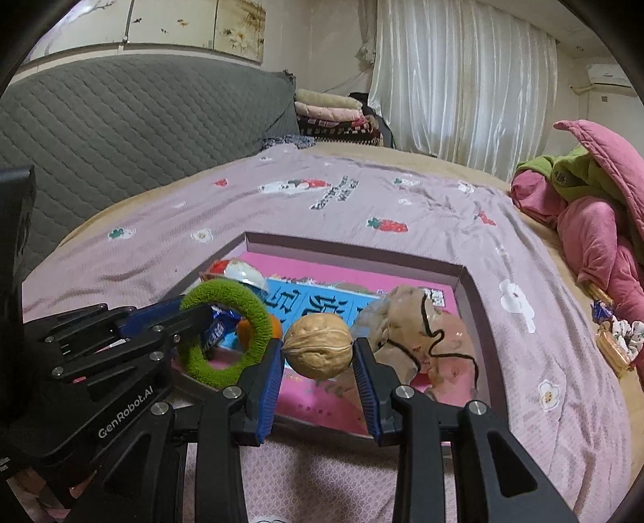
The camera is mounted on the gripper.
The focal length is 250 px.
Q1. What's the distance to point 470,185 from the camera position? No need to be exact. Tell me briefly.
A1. Looks like 70 cm.

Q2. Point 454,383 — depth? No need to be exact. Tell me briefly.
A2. It's roughly 12 cm from the lens.

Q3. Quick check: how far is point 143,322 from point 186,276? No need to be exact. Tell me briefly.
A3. Around 13 cm.

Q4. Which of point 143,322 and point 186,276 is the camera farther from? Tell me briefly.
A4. My answer is point 186,276.

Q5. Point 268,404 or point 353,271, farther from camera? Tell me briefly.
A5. Point 353,271 sits farther back.

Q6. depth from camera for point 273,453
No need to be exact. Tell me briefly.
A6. Roughly 13 cm from the viewpoint.

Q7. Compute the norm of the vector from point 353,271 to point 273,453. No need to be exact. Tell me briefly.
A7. Close to 22 cm.

